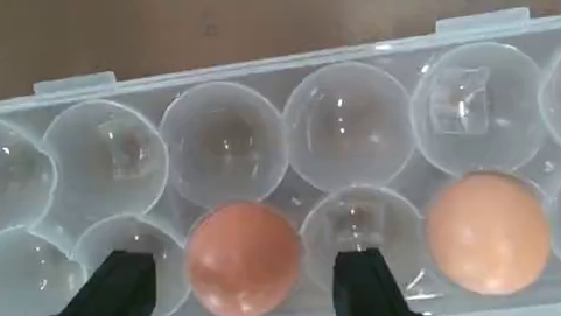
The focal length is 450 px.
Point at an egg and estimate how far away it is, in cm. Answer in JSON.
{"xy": [486, 225], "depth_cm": 15.3}
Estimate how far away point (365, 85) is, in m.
0.168
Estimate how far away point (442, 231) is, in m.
0.162
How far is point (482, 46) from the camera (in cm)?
15.7
